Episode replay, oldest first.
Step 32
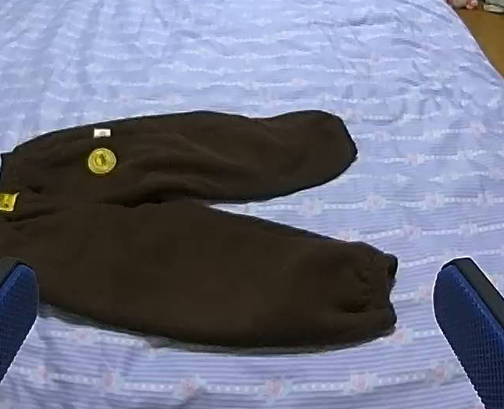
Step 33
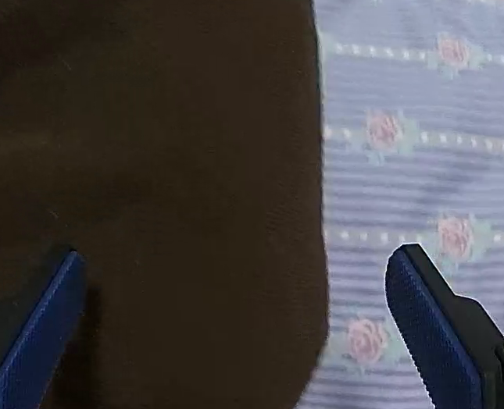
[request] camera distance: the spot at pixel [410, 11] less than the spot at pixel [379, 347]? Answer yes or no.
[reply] no
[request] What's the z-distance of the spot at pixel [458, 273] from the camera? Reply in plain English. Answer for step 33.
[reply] 21 cm from the camera.
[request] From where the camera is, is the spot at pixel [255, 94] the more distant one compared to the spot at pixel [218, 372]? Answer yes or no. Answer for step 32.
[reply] yes
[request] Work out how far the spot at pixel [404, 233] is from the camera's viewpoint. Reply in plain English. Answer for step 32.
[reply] The camera is 60 cm from the spot at pixel [404, 233].
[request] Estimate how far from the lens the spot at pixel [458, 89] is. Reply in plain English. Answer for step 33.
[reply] Looks like 24 cm.
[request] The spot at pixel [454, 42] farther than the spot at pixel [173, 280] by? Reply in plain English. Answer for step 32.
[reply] Around 41 cm, I think.
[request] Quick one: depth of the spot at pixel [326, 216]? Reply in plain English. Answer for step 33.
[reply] It's roughly 23 cm from the lens.
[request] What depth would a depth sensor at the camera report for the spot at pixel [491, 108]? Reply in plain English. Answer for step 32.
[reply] About 79 cm from the camera.
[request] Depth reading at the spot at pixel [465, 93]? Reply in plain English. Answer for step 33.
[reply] It's roughly 23 cm from the lens.
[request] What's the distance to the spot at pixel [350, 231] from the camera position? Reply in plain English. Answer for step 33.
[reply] The camera is 22 cm from the spot at pixel [350, 231].
